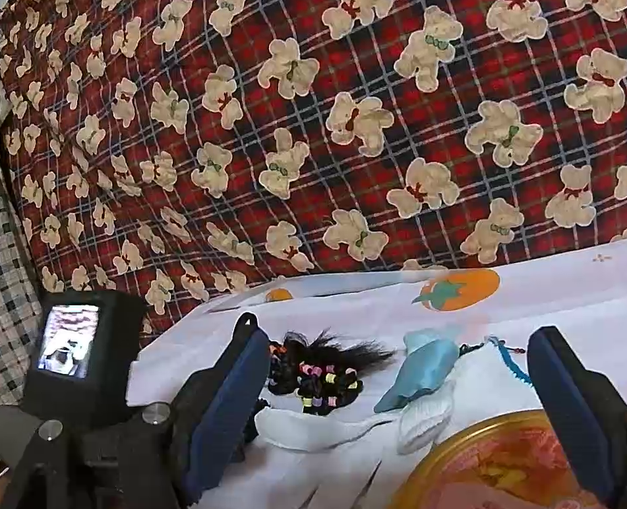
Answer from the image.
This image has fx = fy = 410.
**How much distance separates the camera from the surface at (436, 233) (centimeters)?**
That's 42.4 cm.

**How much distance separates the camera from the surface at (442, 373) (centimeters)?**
That's 20.9 cm.

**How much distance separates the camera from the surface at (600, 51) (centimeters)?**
That's 27.0 cm.

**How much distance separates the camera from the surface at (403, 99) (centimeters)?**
That's 37.3 cm.

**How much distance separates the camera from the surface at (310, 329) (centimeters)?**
That's 45.1 cm.

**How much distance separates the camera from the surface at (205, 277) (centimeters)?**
That's 65.5 cm.

